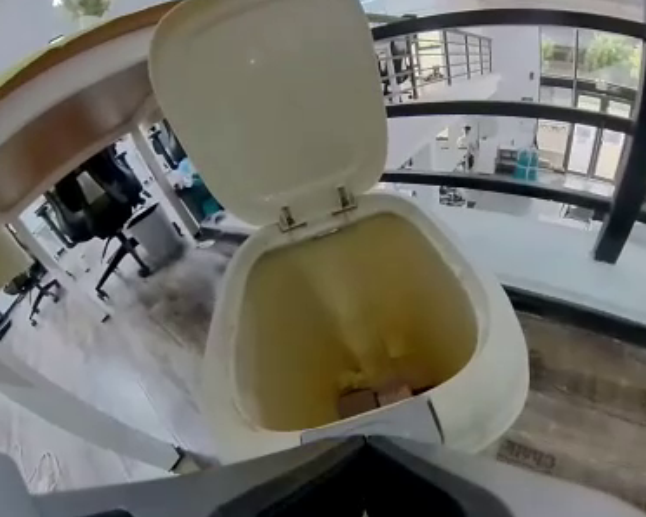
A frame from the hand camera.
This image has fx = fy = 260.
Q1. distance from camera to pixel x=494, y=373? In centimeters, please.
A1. Maybe 11.1 cm.

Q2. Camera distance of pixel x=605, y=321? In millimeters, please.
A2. Roughly 362 mm from the viewpoint.

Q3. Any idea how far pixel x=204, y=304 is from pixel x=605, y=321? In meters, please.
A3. About 1.225 m apart.

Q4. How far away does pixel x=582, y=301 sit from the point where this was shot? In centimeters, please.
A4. Roughly 39.3 cm from the viewpoint.

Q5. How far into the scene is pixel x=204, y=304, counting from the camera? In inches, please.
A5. 38.3 in or so.

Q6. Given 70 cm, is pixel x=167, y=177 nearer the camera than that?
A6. No

